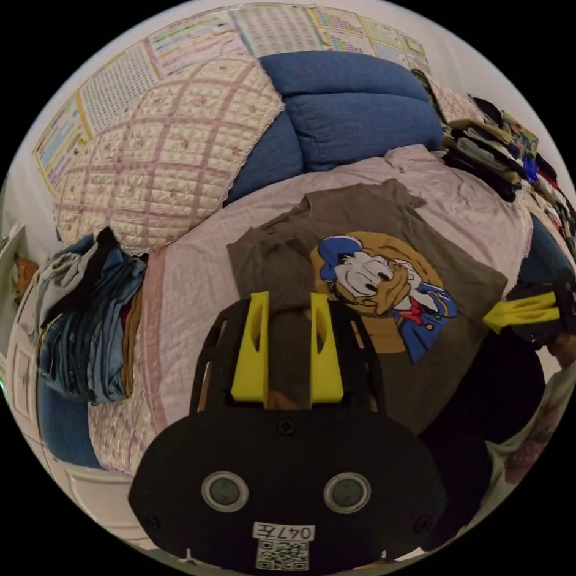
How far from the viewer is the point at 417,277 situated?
40.9 cm

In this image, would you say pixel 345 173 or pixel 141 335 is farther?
pixel 345 173

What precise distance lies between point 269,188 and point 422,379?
1.083m

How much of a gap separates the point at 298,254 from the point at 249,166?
0.644m

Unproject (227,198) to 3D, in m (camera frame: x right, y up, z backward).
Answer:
(-0.345, 0.513, -0.873)

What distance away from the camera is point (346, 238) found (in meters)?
0.559

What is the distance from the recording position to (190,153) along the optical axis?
25.29 inches

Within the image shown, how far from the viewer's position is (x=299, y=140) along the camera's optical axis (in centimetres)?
86.5

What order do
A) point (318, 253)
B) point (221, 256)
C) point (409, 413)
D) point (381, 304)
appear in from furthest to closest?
1. point (221, 256)
2. point (318, 253)
3. point (381, 304)
4. point (409, 413)

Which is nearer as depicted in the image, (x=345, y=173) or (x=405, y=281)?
(x=405, y=281)

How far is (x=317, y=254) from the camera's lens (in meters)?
0.552

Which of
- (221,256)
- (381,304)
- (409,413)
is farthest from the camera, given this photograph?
(221,256)

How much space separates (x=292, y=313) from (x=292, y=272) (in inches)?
5.59

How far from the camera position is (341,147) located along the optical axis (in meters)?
0.865

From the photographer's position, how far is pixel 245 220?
0.791 metres

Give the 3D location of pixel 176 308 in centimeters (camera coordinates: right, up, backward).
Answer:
(-43.9, -7.6, -59.3)

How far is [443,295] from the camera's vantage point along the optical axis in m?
0.355

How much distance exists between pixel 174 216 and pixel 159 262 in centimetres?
26.9

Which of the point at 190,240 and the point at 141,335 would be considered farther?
the point at 190,240

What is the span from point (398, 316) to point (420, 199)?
2.139ft

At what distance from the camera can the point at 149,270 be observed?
76.9cm

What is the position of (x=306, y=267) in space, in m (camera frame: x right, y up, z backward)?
(0.057, 0.064, -0.535)

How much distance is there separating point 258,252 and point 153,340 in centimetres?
54.0
